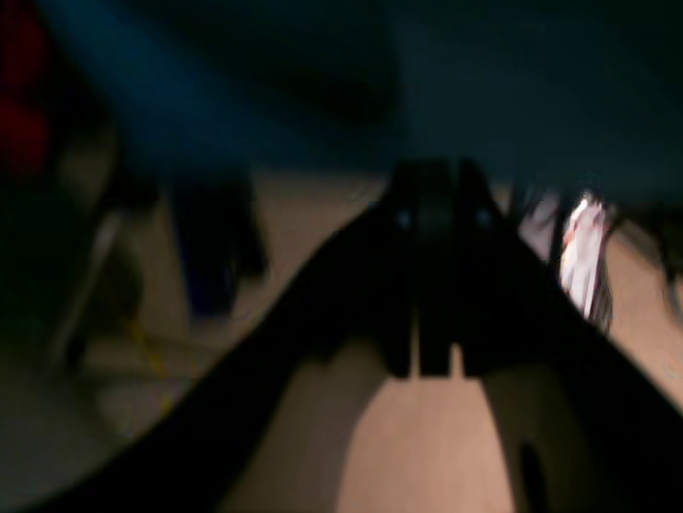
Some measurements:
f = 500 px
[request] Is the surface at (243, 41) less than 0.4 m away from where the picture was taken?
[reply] yes
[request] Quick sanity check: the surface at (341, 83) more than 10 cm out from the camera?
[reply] yes
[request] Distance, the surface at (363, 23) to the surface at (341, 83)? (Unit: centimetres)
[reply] 1.9 cm or so.
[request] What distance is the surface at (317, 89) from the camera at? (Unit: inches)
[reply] Depth: 6.3 in.
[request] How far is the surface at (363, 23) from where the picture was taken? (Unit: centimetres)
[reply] The surface at (363, 23) sits about 15.1 cm away.
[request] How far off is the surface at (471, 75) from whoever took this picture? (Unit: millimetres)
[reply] Its depth is about 153 mm.
